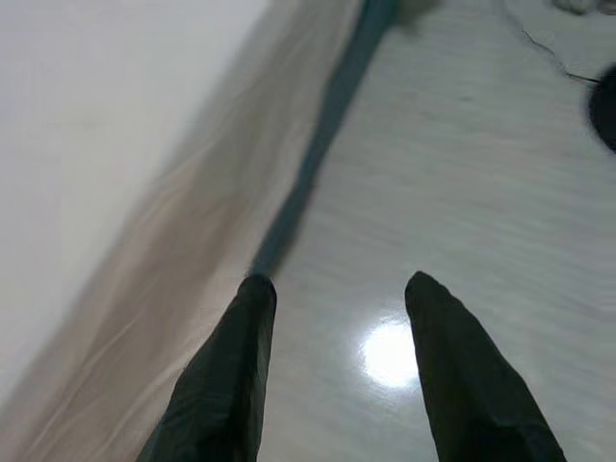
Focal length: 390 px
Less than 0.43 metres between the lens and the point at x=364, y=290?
no
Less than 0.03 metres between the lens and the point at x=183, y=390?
no
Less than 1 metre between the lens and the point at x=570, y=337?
yes
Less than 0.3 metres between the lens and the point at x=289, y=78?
no
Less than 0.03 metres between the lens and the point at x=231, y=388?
no
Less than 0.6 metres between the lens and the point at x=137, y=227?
yes
